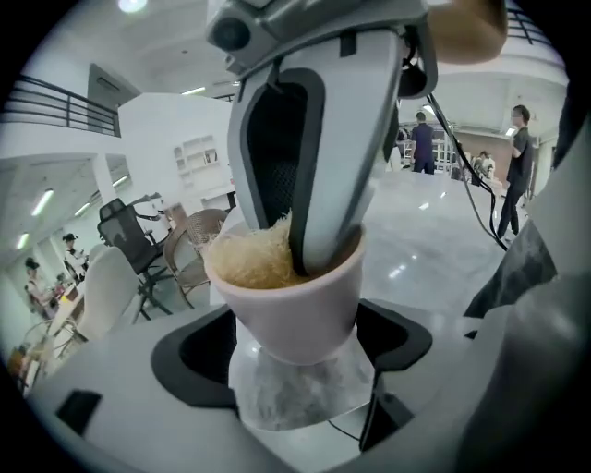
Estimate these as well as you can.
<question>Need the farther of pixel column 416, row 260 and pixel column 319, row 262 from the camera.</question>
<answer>pixel column 416, row 260</answer>
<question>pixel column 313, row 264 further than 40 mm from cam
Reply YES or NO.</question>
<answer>YES</answer>
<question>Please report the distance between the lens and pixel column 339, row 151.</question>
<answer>around 43 mm</answer>
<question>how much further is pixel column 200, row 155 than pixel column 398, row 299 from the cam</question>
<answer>around 2318 mm</answer>
